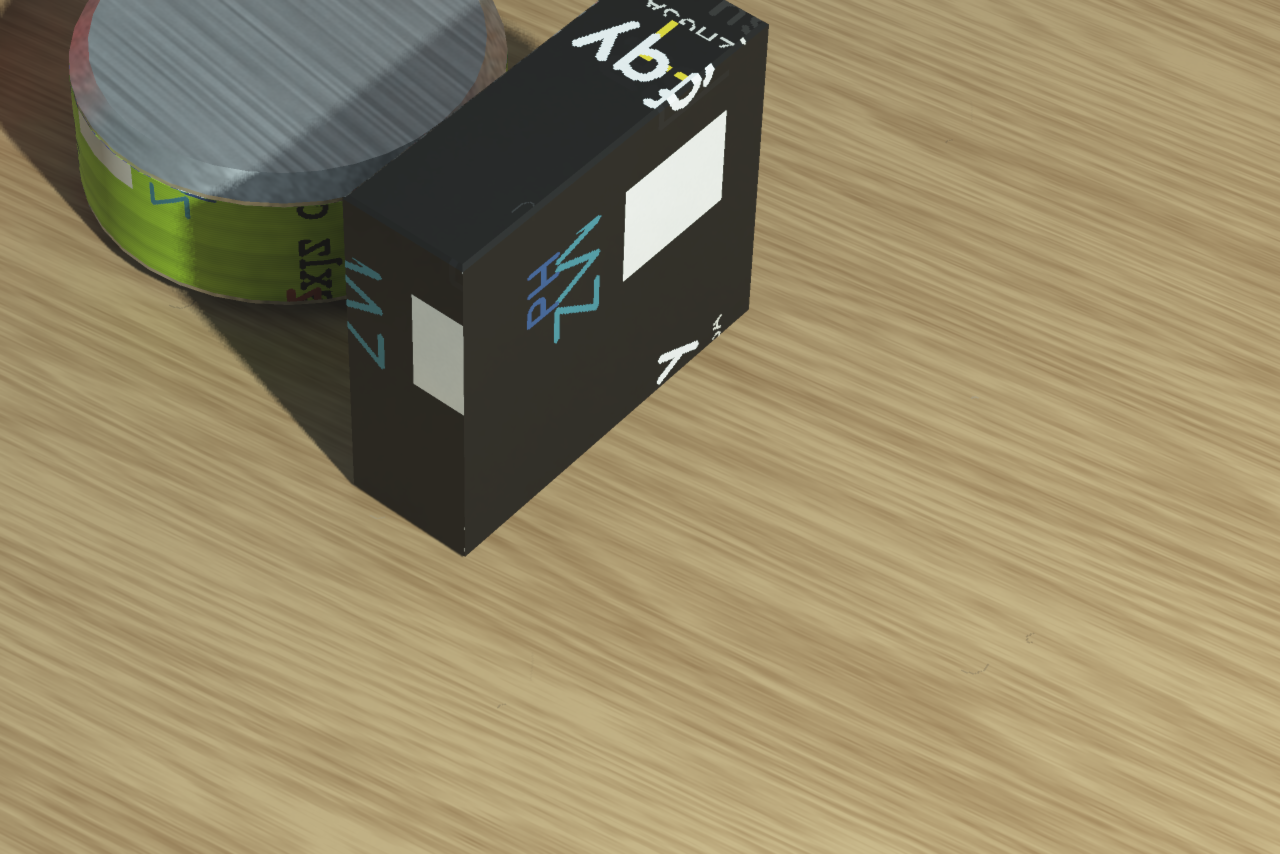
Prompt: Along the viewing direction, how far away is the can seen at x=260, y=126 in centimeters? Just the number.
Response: 71.4

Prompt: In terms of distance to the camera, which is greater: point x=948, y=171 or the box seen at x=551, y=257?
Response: point x=948, y=171

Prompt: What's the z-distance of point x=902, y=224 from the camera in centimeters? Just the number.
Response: 75.2

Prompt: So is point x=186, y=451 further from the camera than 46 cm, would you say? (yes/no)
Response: yes

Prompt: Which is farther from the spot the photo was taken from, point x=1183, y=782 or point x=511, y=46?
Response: point x=511, y=46

